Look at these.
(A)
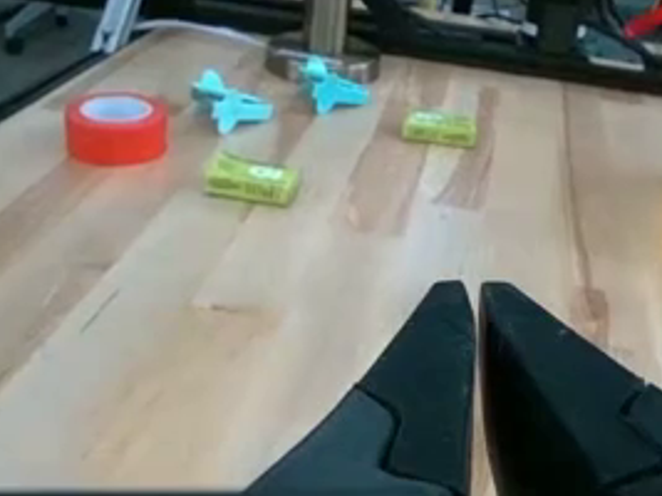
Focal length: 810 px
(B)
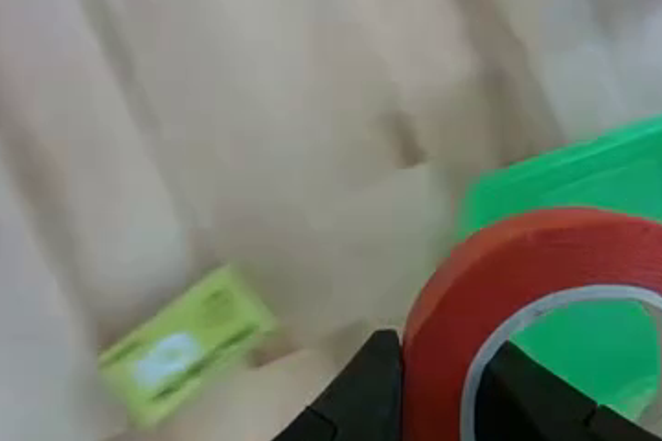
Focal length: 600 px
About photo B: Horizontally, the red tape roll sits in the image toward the right.
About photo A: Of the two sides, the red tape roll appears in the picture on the left.
